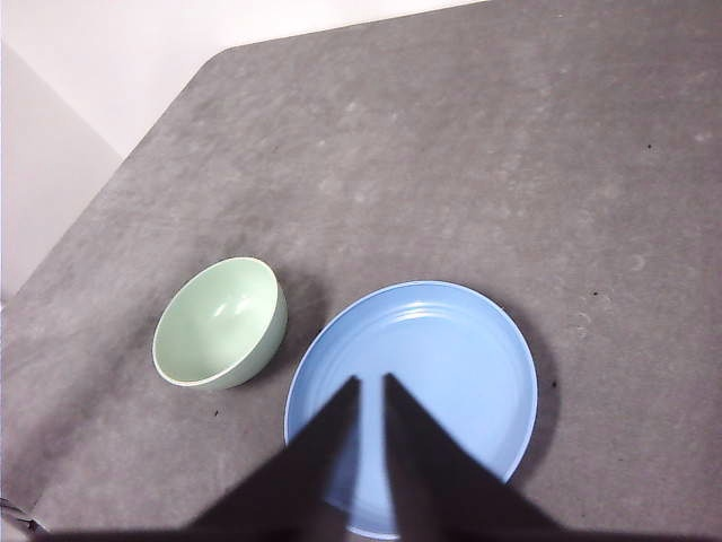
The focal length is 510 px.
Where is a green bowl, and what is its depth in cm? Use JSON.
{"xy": [221, 328], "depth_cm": 53.4}
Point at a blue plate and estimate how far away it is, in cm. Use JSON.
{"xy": [455, 349], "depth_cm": 40.8}
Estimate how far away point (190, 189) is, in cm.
72.6
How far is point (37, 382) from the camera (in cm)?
60.9
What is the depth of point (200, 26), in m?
0.94
